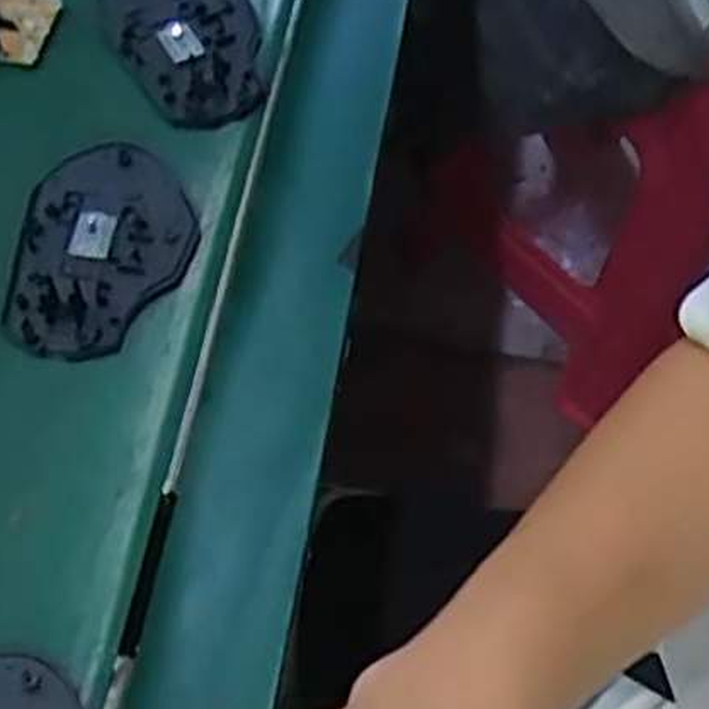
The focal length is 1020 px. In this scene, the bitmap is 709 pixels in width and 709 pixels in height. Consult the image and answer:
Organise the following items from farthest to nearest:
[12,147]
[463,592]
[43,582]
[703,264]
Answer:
[703,264]
[12,147]
[43,582]
[463,592]

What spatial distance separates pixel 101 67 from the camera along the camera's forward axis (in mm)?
494

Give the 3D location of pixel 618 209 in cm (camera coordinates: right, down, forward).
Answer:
(38.6, -21.2, 149.5)

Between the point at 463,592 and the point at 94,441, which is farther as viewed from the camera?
the point at 94,441

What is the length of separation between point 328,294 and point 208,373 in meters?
0.064

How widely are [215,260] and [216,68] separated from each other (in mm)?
112

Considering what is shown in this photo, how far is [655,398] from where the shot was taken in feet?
1.285

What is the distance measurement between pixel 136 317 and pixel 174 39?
0.158 metres

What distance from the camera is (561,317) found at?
138.4 centimetres

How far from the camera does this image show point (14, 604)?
369mm

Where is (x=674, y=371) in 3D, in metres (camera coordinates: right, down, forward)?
(0.125, 0.007, 0.398)

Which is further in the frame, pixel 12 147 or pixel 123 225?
pixel 12 147

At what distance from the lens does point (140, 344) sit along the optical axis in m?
0.423

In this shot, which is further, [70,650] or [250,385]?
[250,385]

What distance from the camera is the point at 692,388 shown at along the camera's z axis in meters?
0.382

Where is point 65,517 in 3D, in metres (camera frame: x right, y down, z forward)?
(-0.109, 0.062, 0.388)

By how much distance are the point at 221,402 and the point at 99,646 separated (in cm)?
10.5

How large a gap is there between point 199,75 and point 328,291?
0.446 feet

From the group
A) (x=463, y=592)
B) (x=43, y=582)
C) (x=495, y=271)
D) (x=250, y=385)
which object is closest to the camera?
(x=463, y=592)

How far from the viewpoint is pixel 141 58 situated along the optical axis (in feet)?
1.658

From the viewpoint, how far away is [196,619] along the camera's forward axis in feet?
1.209

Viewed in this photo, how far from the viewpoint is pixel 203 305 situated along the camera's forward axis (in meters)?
0.440

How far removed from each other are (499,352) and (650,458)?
0.987 m
